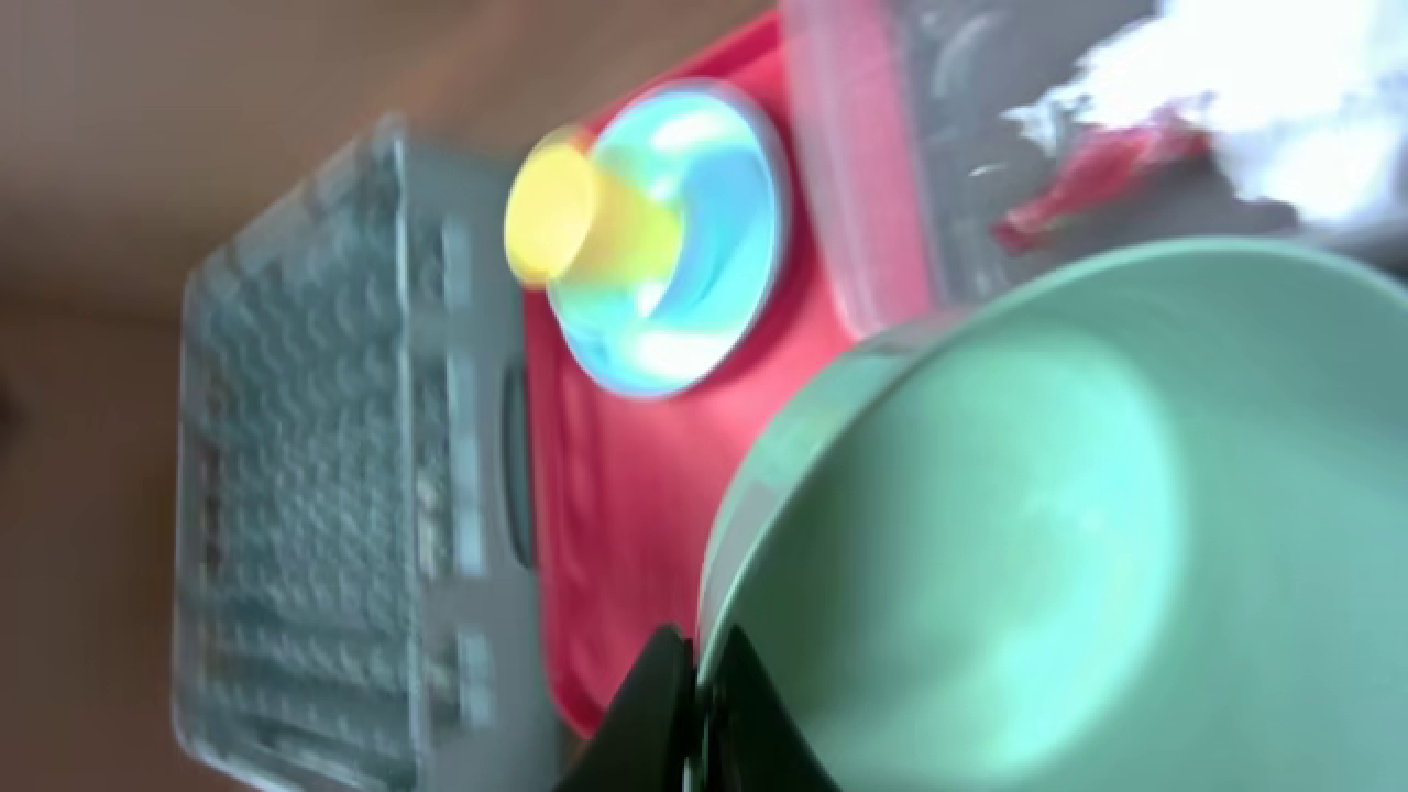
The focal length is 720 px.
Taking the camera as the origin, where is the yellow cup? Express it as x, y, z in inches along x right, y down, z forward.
(-2.1, -3.2, 14.9)
